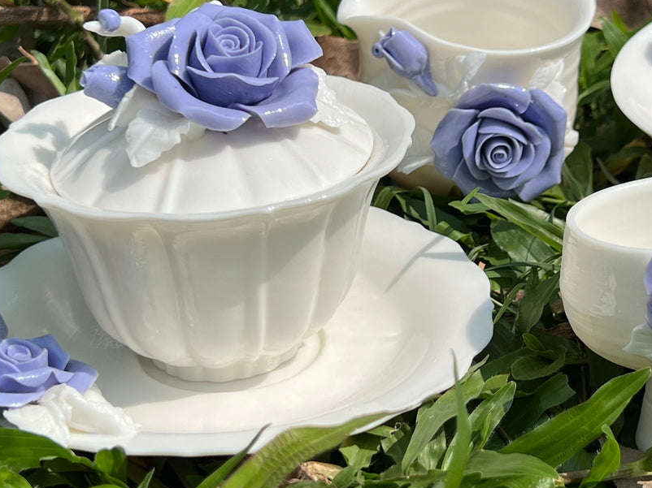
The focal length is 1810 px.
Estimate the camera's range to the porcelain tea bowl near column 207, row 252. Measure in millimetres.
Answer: Roughly 417 millimetres.
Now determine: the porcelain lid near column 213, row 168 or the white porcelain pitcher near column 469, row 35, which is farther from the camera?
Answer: I'd go with the white porcelain pitcher.
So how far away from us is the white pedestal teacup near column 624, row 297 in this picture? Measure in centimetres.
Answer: It's 42.8 centimetres away.
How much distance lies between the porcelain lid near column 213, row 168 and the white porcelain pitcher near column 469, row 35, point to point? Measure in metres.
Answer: I'd say 0.186 metres.
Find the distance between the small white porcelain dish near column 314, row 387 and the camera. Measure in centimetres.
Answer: Around 45.6 centimetres.
